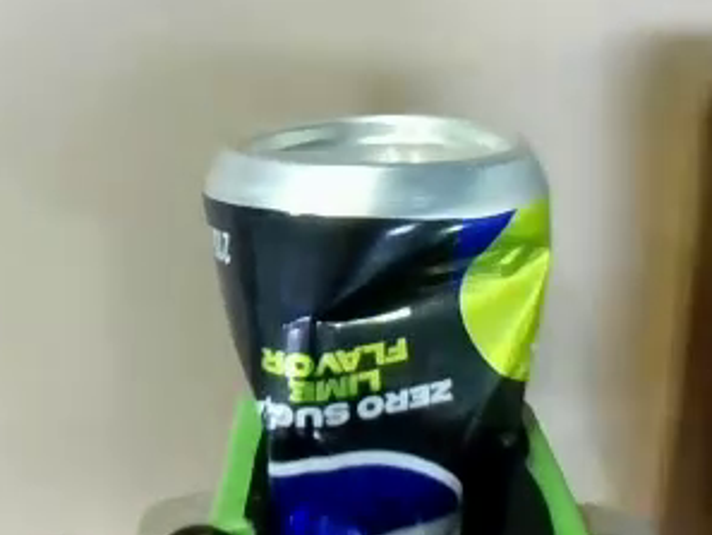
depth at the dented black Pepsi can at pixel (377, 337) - 4.7 inches
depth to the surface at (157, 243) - 7.1 inches
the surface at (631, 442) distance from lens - 8.0 inches
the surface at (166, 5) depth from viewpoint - 6.5 inches
